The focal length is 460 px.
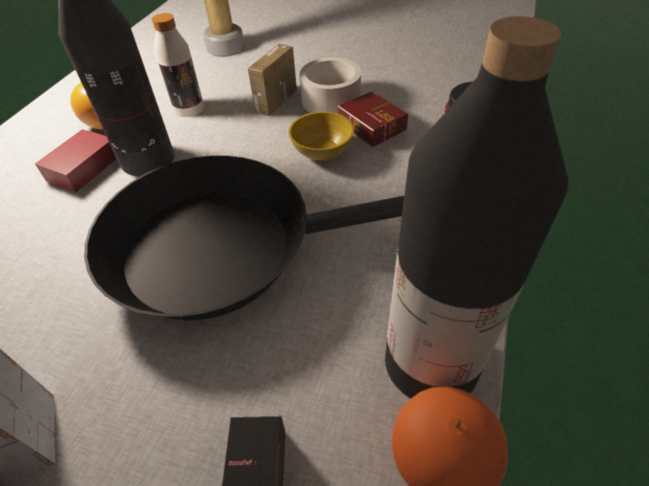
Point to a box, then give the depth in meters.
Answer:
(374,118), 0.657 meters

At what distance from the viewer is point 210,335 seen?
466 mm

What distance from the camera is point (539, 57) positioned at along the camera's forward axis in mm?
200

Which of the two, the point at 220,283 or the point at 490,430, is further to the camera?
the point at 220,283

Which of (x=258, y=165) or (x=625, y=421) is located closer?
(x=258, y=165)

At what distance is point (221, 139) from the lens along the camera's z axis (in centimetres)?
68.7

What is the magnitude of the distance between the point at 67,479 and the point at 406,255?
0.33 metres

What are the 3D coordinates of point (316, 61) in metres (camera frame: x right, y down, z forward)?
(-0.012, -0.288, 0.735)

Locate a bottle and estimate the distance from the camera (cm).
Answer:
(177, 67), 67.0 cm

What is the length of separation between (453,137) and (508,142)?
27 mm

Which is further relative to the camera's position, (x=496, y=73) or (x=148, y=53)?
(x=148, y=53)

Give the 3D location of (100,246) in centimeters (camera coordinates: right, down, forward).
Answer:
(-24.6, 0.4, 50.9)

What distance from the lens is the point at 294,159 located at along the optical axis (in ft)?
2.13

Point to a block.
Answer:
[77,160]

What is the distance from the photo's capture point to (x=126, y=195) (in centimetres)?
55.5

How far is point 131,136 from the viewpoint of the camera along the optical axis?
0.59 m

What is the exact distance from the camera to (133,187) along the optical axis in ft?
1.84

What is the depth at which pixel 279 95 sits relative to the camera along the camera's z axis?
2.387 ft

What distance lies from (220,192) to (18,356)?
0.28 metres

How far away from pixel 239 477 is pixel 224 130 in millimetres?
504
